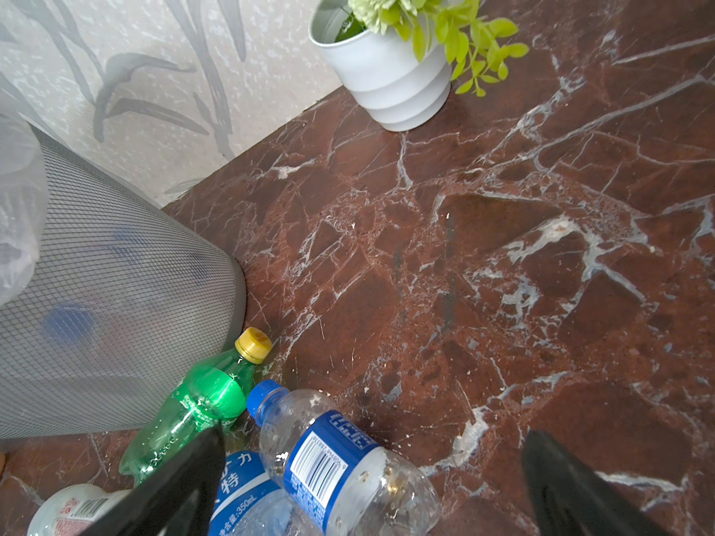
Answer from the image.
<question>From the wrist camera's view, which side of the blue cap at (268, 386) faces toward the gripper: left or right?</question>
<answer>right</answer>
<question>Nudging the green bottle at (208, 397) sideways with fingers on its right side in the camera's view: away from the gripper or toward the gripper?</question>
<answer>away from the gripper</answer>
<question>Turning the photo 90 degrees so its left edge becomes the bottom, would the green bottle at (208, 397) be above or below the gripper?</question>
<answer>below</answer>
